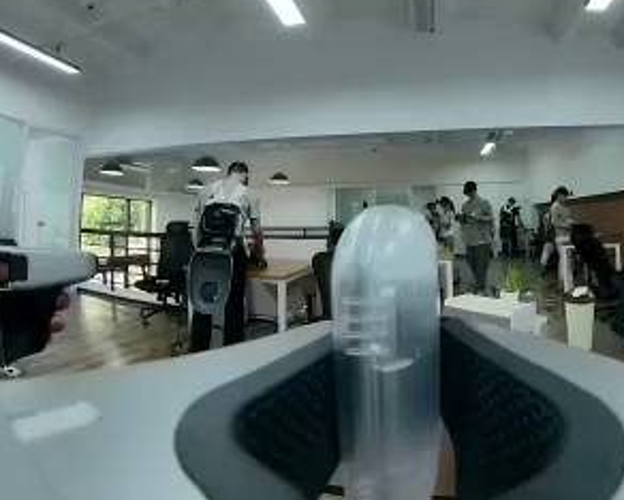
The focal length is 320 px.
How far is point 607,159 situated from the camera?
3.189 m

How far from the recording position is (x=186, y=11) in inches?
127.54

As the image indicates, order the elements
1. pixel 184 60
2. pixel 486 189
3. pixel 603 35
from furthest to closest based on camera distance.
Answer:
pixel 486 189 > pixel 184 60 > pixel 603 35

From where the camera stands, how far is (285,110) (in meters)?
3.557

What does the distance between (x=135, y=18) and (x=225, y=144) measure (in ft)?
6.549

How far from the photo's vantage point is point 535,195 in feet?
14.757

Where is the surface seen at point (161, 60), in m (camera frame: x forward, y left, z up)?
(4.108, 2.287, 2.491)

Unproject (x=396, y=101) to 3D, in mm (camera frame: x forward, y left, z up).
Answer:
(3114, -852, 1578)

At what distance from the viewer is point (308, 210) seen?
18.899ft

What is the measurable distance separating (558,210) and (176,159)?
6675mm

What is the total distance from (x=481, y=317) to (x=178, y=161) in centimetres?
645.2

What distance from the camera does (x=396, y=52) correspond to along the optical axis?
9.969 feet

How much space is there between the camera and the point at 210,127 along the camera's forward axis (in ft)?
12.830

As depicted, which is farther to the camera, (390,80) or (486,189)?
(486,189)

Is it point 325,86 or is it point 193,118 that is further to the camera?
point 193,118

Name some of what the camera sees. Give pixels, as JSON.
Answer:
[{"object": "calculator", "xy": [381, 366]}]

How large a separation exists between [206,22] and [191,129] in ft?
4.417

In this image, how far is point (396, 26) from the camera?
2994 mm
